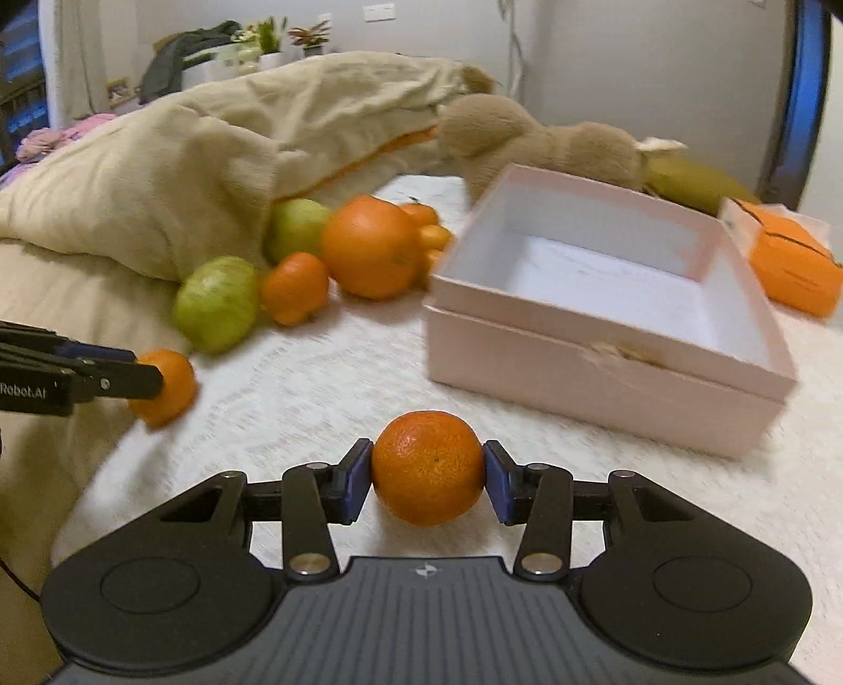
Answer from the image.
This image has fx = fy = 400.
Grasp planning: width of the big orange seen at (370,241)? -> About 7.2 centimetres.
How far is the big orange seen at (370,241) away from the thick beige blanket seen at (177,184)? -> About 15.3 centimetres.
How far does the camera sit from the big orange seen at (370,241)? -> About 24.8 centimetres.
